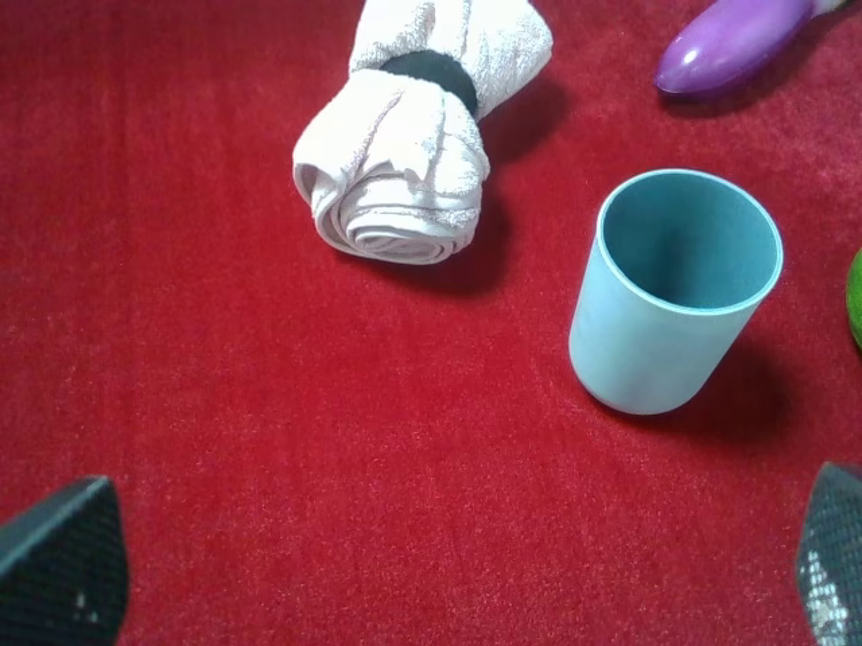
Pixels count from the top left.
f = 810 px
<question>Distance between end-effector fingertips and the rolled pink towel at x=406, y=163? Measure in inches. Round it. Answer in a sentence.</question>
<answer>The rolled pink towel at x=406, y=163 sits 10 inches from the gripper's fingertips.</answer>
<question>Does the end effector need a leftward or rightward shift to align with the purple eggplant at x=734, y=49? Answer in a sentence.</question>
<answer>Aligning the TCP with the purple eggplant at x=734, y=49 requires a shift to the right.</answer>
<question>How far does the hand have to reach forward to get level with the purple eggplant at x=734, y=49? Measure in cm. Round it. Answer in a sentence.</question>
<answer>The gripper's remaining advance to be level with the purple eggplant at x=734, y=49 is 40 centimeters.</answer>
